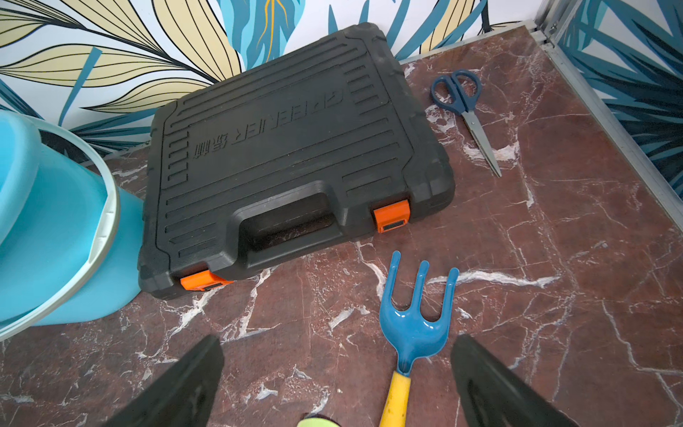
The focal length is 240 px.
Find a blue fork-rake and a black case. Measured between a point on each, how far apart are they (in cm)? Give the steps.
Blue fork-rake: at (418, 337), depth ≈ 25.2 cm
Black case: at (304, 143), depth ≈ 28.5 cm
Gap across the image ≈ 23.4 cm
Depth gap = 28.5 - 25.2 = 3.3 cm
Distance = sqrt(gap across the image^2 + depth gap^2) = sqrt(23.4^2 + 3.3^2) = 23.6 cm
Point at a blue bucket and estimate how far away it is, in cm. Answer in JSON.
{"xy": [65, 248], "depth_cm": 24.0}
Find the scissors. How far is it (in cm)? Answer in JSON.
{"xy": [463, 103], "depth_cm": 34.0}
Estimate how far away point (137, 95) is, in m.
0.412
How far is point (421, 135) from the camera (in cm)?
25.5
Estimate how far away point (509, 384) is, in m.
0.068
